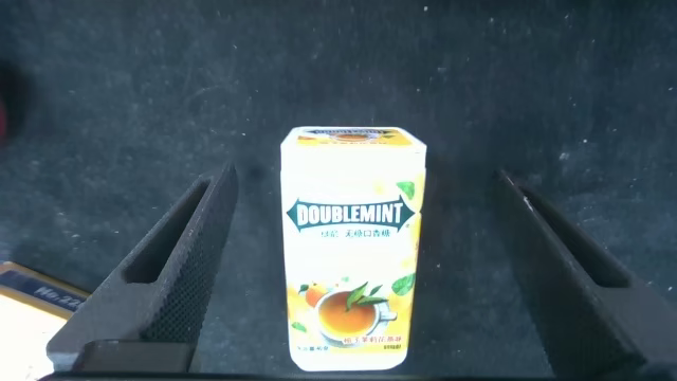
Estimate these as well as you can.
<question>Depth-wise, how much farther is pixel column 650, row 176 than pixel column 347, row 132? Give it in inches. Just the number.</question>
<answer>0.8</answer>
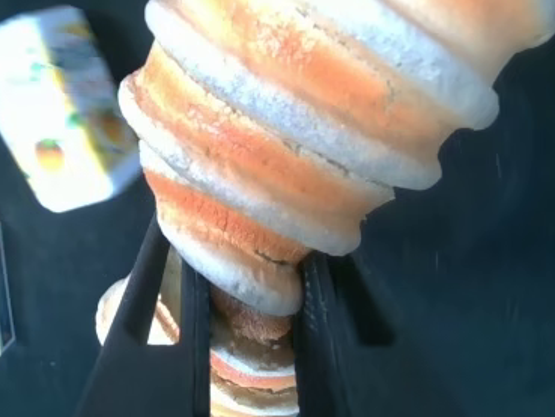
<question>Depth-wise, how much farther is pixel column 536, row 348 than pixel column 103, row 392? Give it in inches. Just the number.</question>
<answer>7.2</answer>
